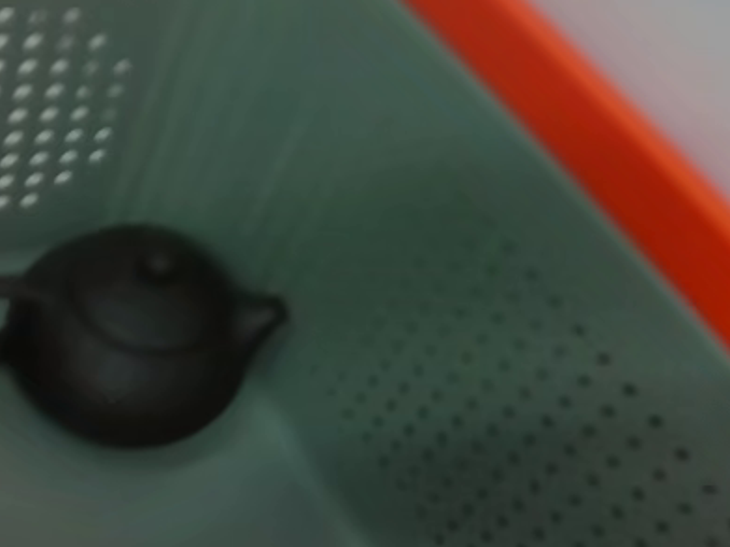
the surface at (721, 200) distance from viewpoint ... 0.280 m
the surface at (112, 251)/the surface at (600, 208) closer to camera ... The surface at (600, 208)
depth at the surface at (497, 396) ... 0.338 m
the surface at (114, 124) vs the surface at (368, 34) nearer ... The surface at (368, 34)
